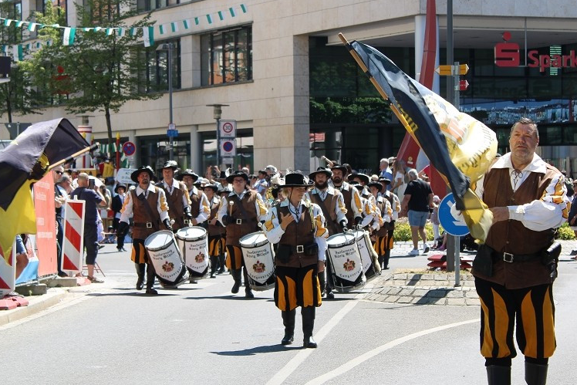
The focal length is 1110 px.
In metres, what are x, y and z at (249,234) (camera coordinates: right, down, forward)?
(-0.59, 0.63, 16.87)

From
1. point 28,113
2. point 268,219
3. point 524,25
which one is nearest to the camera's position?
point 268,219

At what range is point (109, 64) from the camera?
48.9 metres

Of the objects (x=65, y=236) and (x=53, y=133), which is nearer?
(x=53, y=133)

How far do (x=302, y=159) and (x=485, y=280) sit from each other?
37.4 m

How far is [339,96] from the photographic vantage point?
46131 mm

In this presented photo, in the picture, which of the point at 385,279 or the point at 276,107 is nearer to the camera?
the point at 385,279

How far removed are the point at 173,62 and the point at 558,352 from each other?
42.0m

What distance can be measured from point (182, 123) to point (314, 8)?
1045 centimetres

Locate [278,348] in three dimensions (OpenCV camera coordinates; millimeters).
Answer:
(-98, 1591, 11345)

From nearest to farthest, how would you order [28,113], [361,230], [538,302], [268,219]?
1. [538,302]
2. [268,219]
3. [361,230]
4. [28,113]

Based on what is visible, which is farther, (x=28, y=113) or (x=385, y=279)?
(x=28, y=113)

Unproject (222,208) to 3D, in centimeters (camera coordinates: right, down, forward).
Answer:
(-114, 28, 1917)

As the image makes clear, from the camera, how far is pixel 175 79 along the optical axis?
5174 cm

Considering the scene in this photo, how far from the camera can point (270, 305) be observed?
15812mm

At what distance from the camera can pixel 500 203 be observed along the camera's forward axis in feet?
25.7

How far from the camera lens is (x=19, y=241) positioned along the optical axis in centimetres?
1521

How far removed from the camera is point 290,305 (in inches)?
454

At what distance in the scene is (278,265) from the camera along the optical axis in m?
11.7

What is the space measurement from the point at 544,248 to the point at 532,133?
0.79 m

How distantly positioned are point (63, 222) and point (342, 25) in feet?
86.1

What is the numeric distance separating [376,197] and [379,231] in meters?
0.74

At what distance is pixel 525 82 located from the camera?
157 ft
